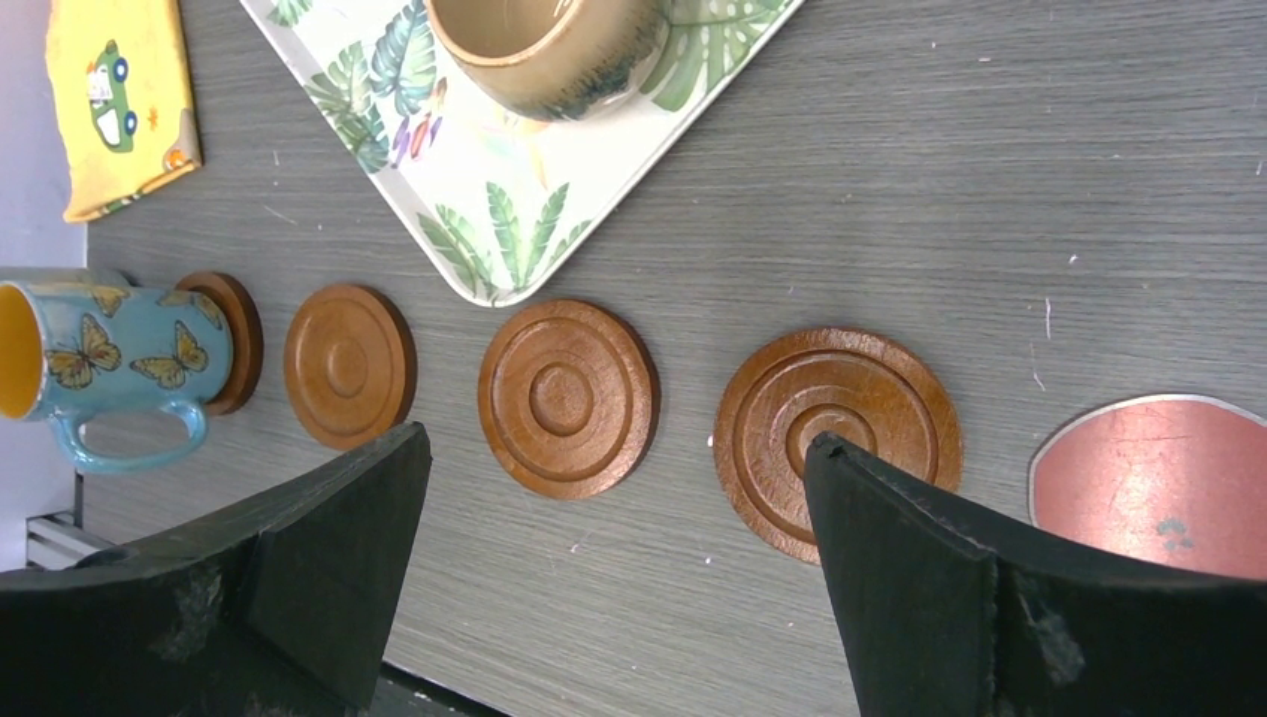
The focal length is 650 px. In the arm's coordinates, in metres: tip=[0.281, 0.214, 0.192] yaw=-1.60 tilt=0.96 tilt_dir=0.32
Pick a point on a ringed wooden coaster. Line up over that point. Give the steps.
Ringed wooden coaster: at (832, 380)
Spot straight below the gripper: (777, 406)
Gap right in the image: about 0.026 m
Gap up in the image: about 0.012 m
Image right, in the arm's axes = (cos(yaw), sin(yaw)) = (cos(-1.60), sin(-1.60)) = (-0.029, -1.000)
Image up, in the arm's axes = (-sin(yaw), cos(yaw)) = (1.000, -0.029)
Move = gap right * image right + gap up * image up = 0.026 * (-0.029, -1.000) + 0.012 * (1.000, -0.029) = (0.011, -0.026) m
New position = tip + move = (0.281, 0.214) + (0.011, -0.026) = (0.292, 0.188) m
Distance to move = sqrt(0.011^2 + (-0.026)^2) = 0.028 m
Lined up before the move (within 0.02 m)? 0.028 >= 0.02, so no
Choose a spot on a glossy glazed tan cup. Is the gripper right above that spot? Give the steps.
Glossy glazed tan cup: at (561, 56)
Spot straight below the gripper: (777, 406)
Gap right in the image: about -0.065 m
Gap up in the image: about 0.141 m
Image right, in the arm's axes = (cos(yaw), sin(yaw)) = (cos(-1.60), sin(-1.60)) = (-0.029, -1.000)
Image up, in the arm's axes = (-sin(yaw), cos(yaw)) = (1.000, -0.029)
Move = gap right * image right + gap up * image up = -0.065 * (-0.029, -1.000) + 0.141 * (1.000, -0.029) = (0.143, 0.061) m
New position = tip + move = (0.281, 0.214) + (0.143, 0.061) = (0.424, 0.275) m
Distance to move = sqrt(0.143^2 + 0.061^2) = 0.155 m
Lined up (within 0.02 m)? 0.155 >= 0.02, so no
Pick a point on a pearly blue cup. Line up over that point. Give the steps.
Pearly blue cup: at (108, 347)
Spot straight below the gripper: (777, 406)
Gap right in the image: about -0.388 m
Gap up in the image: about 0.033 m
Image right, in the arm's axes = (cos(yaw), sin(yaw)) = (cos(-1.60), sin(-1.60)) = (-0.029, -1.000)
Image up, in the arm's axes = (-sin(yaw), cos(yaw)) = (1.000, -0.029)
Move = gap right * image right + gap up * image up = -0.388 * (-0.029, -1.000) + 0.033 * (1.000, -0.029) = (0.044, 0.387) m
New position = tip + move = (0.281, 0.214) + (0.044, 0.387) = (0.325, 0.601) m
Distance to move = sqrt(0.044^2 + 0.387^2) = 0.389 m
Lined up before the move (within 0.02 m)? 0.389 >= 0.02, so no
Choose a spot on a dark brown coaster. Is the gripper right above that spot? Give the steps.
Dark brown coaster: at (350, 342)
Spot straight below the gripper: (777, 406)
Gap right in the image: about -0.277 m
Gap up in the image: about 0.036 m
Image right, in the arm's axes = (cos(yaw), sin(yaw)) = (cos(-1.60), sin(-1.60)) = (-0.029, -1.000)
Image up, in the arm's axes = (-sin(yaw), cos(yaw)) = (1.000, -0.029)
Move = gap right * image right + gap up * image up = -0.277 * (-0.029, -1.000) + 0.036 * (1.000, -0.029) = (0.044, 0.276) m
New position = tip + move = (0.281, 0.214) + (0.044, 0.276) = (0.325, 0.490) m
Distance to move = sqrt(0.044^2 + 0.276^2) = 0.279 m
Lined up (within 0.02 m)? 0.279 >= 0.02, so no
